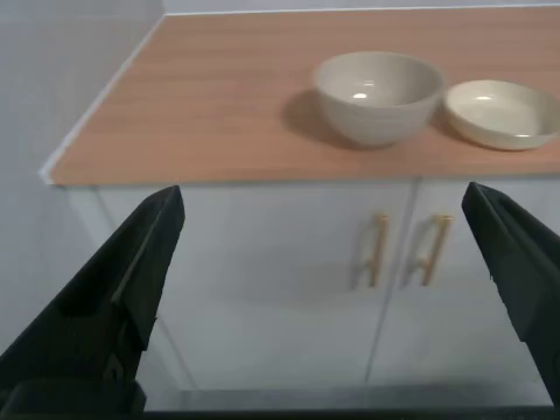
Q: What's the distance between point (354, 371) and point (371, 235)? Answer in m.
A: Approximately 0.406m
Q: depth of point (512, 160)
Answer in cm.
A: Approximately 37.4cm
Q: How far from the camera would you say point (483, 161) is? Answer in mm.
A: Approximately 372mm
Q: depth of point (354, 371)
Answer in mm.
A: Approximately 739mm
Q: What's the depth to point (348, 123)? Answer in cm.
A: Approximately 39.3cm
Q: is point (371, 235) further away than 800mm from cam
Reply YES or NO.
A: NO
